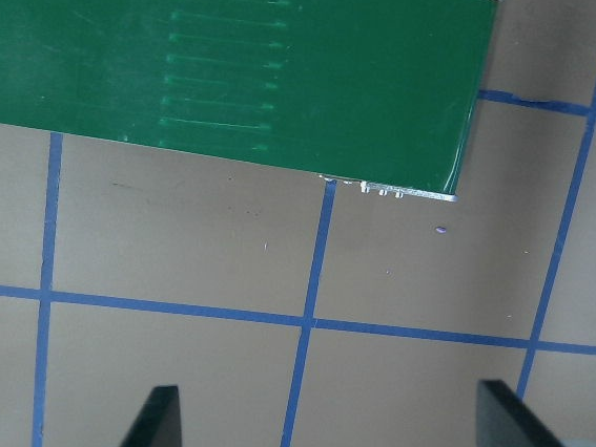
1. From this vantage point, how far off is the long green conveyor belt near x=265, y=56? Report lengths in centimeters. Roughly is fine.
35 cm.
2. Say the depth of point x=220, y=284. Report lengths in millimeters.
458 mm.
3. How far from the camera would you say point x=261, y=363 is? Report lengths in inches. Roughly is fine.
19 in.
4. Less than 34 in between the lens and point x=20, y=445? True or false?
True.
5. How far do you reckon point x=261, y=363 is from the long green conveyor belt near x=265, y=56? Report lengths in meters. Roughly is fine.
0.29 m.
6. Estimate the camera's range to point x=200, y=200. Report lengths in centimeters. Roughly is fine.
44 cm.
